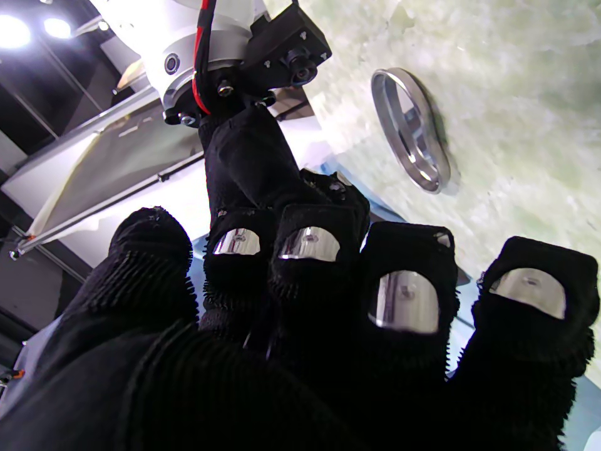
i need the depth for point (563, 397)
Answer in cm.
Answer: around 6.7 centimetres
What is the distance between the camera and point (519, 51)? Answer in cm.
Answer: around 25.7 centimetres
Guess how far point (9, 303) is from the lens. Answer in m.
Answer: around 2.371 metres
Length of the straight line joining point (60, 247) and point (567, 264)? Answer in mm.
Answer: around 3910 millimetres
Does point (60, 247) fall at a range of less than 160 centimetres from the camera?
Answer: no
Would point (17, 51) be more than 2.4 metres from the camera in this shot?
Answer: yes
